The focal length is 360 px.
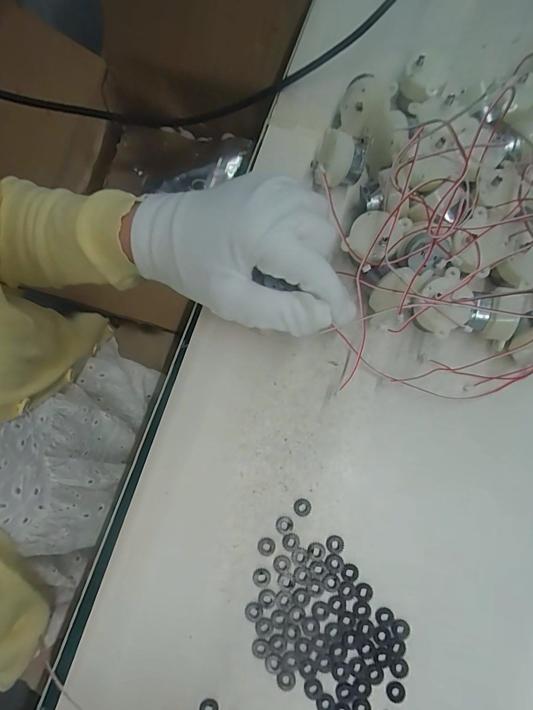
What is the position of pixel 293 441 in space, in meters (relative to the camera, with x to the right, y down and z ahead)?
(0.017, 0.057, 0.234)

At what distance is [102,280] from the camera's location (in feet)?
0.98

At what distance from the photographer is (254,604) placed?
0.21 metres

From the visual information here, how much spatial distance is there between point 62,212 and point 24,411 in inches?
5.79

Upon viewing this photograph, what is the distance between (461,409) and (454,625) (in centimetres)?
13.0

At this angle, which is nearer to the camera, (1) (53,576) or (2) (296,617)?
(2) (296,617)

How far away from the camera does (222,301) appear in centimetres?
21.8

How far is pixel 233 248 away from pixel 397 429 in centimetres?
15.3

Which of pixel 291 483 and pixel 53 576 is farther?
pixel 53 576

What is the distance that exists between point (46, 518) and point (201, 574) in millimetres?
131

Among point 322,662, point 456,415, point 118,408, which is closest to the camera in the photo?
point 322,662

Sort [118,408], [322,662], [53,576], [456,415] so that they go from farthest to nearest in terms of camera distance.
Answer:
1. [118,408]
2. [53,576]
3. [456,415]
4. [322,662]

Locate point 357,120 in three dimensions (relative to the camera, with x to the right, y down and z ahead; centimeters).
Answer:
(6.1, -16.1, 26.9)

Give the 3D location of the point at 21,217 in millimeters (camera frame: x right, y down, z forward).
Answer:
(-198, -110, 290)

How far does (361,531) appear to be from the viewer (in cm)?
22.3

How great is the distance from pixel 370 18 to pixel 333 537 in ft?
1.12

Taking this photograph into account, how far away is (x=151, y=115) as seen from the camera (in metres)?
0.65

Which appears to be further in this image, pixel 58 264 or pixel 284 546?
pixel 58 264

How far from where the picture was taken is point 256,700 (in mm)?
198

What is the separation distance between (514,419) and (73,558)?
0.38 metres

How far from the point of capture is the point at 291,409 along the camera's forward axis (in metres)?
0.24

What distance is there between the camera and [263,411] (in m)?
0.23

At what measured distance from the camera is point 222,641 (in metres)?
0.20
